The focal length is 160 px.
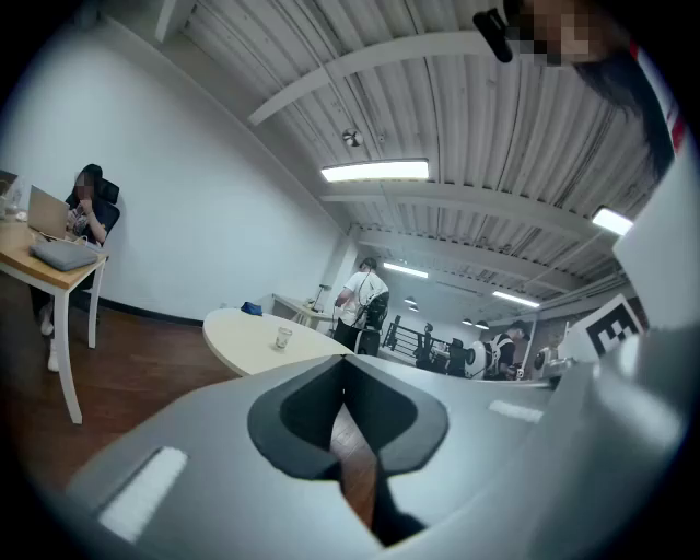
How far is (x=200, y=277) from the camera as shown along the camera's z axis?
155.3 centimetres

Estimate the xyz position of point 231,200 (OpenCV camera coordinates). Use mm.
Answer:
(-1351, -923, 1600)

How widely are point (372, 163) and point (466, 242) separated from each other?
2360 millimetres

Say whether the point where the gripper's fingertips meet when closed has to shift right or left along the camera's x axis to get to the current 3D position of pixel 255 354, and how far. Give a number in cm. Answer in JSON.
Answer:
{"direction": "left", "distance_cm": 36.9}

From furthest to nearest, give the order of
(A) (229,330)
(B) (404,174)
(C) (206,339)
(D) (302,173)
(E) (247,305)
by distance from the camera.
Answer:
(D) (302,173), (B) (404,174), (E) (247,305), (A) (229,330), (C) (206,339)

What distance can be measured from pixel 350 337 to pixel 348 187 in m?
2.174

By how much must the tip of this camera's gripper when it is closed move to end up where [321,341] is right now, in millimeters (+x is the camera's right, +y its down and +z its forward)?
(-189, 395, 1014)

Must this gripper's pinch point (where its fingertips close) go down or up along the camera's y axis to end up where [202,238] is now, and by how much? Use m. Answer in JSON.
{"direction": "up", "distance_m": 0.502}

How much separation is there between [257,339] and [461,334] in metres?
4.582

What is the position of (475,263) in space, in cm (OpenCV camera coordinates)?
(227.0, -28.2, 246.8)

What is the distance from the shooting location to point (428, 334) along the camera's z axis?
264.9cm

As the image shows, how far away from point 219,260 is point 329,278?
2.099 m

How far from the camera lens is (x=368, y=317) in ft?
5.045

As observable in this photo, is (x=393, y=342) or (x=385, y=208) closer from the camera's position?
(x=385, y=208)

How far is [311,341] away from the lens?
1.032 m

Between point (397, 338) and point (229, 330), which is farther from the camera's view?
point (397, 338)

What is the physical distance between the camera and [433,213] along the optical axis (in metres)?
2.323

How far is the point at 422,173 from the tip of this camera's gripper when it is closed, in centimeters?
153.7

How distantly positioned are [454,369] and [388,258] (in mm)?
3275

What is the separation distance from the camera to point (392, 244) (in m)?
3.297

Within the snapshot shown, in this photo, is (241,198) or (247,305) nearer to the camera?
(247,305)

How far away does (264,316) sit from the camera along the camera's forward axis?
1.134m

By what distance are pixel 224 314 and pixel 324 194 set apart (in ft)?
8.147

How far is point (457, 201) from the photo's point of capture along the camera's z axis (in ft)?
5.141

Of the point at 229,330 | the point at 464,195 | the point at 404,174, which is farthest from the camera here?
the point at 464,195

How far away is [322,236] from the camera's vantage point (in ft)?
9.981

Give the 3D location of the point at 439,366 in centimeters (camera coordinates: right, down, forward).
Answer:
(163.6, 155.6, 248.3)
